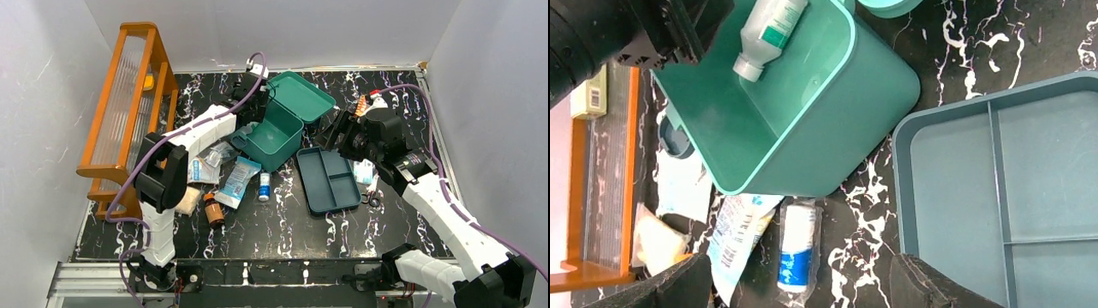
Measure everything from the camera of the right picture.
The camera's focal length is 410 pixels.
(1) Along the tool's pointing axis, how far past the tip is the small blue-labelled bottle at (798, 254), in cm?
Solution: 13.7
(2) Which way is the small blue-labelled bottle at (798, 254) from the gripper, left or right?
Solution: left
